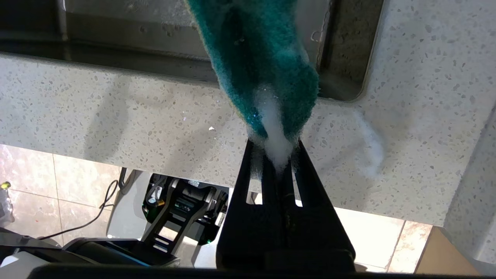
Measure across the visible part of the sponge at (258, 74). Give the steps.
Real size ≈ 3.2 cm
Opposite edges: (223, 89), (307, 55)
Apparent size = √((307 - 223)² + (89 - 55)²) = 91 px
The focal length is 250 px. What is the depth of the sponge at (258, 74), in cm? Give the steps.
Distance = focal length · real size / apparent size = 250 · 3.2 / 91 = 8.8 cm
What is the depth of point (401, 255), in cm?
118.4
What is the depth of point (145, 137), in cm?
26.0
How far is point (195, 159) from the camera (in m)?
0.259
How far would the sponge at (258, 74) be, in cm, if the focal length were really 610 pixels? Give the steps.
Distance = focal length · real size / apparent size = 610 · 3.2 / 91 = 21.5 cm
